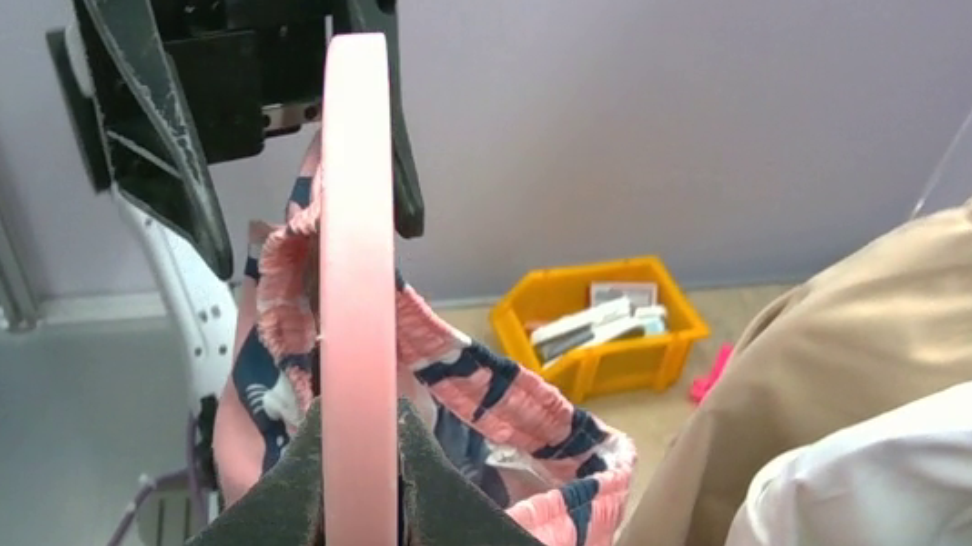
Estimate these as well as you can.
**Kindly provide the distance between the white garment @ <967, 490> and the yellow bin @ <639, 363>.
A) 0.300 m B) 0.515 m**
B) 0.515 m

**What's the overall length of the yellow bin?
A) 0.194 m B) 0.123 m**
A) 0.194 m

**teleop here, will the yellow bin fit between the pads at 0.24 m open?
A) Yes B) No**
A) Yes

**which of the white garment and the yellow bin does the camera see from farther away
A) the white garment B) the yellow bin**
B) the yellow bin

